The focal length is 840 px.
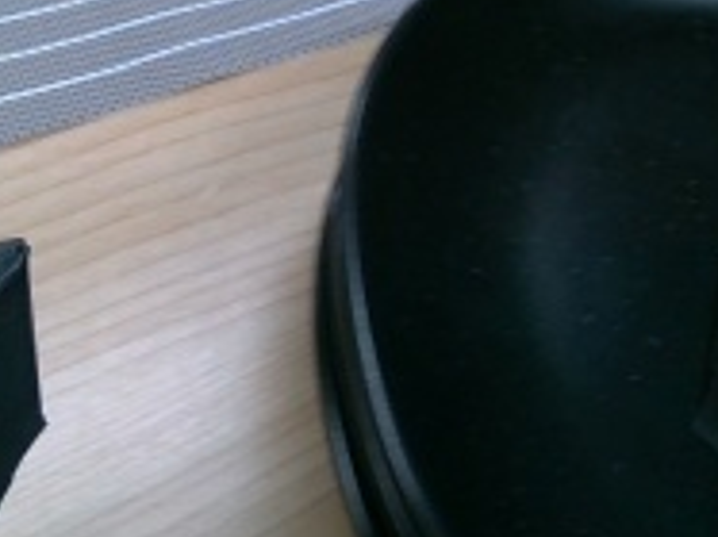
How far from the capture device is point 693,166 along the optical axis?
8.10 inches

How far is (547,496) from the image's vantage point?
156 millimetres

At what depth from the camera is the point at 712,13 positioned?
0.216 meters

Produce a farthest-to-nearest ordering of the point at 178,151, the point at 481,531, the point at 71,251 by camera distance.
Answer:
the point at 178,151 → the point at 71,251 → the point at 481,531

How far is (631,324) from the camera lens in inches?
7.21

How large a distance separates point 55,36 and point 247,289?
0.085 m

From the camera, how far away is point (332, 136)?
0.208 m

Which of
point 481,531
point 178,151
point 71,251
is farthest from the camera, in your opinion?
point 178,151

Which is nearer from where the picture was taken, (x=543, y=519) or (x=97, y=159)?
(x=543, y=519)

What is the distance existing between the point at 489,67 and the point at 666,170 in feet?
0.169

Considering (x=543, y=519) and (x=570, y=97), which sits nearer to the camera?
(x=543, y=519)

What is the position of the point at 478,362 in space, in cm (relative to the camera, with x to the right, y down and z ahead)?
(2.3, 1.8, 16.5)

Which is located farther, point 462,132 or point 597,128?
point 597,128

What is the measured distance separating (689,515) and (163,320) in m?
0.108

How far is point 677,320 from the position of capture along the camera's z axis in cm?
18.7

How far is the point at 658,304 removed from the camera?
18.8 cm

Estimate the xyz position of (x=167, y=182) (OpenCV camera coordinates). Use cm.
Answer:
(-4.4, -2.0, 18.9)

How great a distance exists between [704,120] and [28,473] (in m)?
0.174

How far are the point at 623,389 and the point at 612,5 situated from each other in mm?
95

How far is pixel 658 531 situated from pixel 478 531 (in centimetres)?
3.5

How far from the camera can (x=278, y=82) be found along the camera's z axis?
21.3cm

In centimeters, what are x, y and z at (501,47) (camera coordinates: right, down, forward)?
(3.2, -5.0, 18.9)

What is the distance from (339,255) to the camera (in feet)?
0.443
